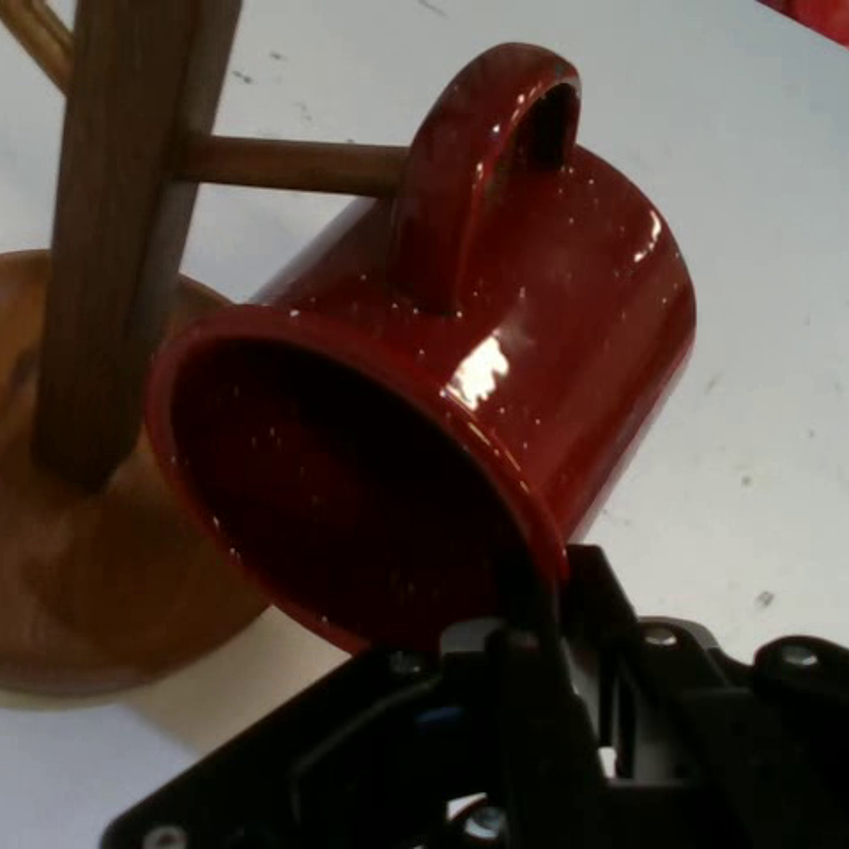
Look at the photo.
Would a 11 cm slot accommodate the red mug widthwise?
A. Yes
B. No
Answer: A
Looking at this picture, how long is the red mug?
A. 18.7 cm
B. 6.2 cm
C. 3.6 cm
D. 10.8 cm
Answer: D
